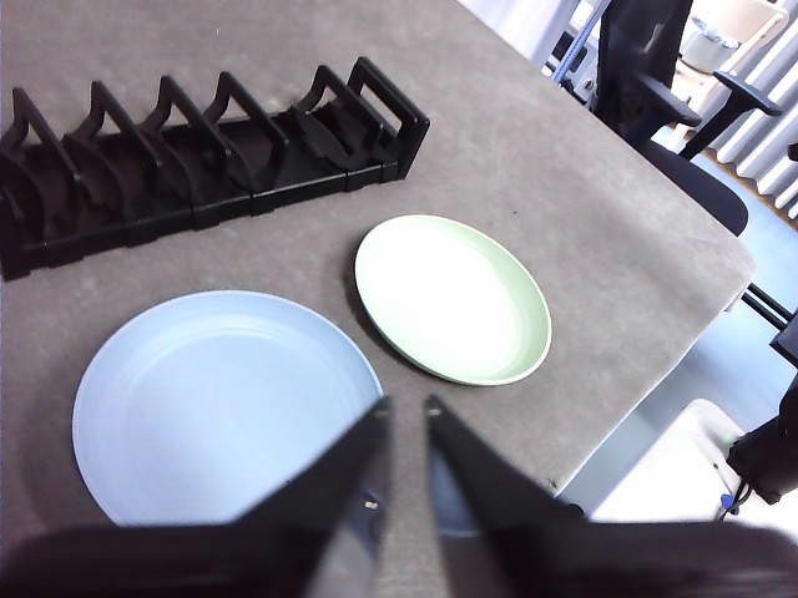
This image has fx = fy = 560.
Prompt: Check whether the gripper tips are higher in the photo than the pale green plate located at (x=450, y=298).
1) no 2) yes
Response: 1

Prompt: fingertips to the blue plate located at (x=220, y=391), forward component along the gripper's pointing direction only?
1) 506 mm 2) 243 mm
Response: 2

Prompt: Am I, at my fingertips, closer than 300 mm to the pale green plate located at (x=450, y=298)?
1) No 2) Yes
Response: 1

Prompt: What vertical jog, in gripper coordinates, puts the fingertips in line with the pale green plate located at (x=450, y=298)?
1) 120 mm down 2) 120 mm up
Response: 1

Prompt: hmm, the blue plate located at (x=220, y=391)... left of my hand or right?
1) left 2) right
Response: 1

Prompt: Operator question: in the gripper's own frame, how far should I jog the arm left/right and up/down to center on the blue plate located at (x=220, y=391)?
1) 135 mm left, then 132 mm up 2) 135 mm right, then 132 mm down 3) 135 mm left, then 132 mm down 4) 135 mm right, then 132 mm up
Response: 3

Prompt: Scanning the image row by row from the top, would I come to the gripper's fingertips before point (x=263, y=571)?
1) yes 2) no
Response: 1

